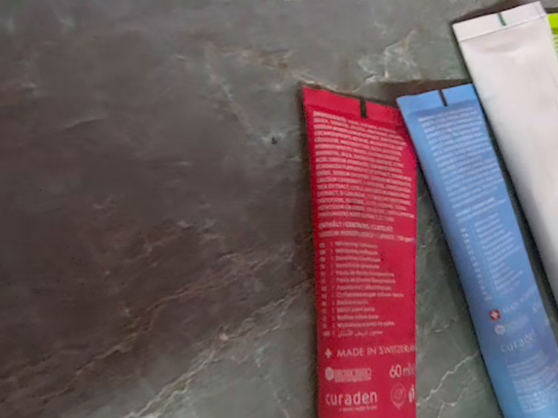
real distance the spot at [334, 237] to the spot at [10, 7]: 10.2 centimetres.
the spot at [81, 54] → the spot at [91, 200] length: 3.7 centimetres.
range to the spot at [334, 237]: 15.5 centimetres.
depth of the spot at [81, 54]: 14.9 centimetres.
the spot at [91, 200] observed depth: 14.6 centimetres.
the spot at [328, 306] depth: 15.2 centimetres.
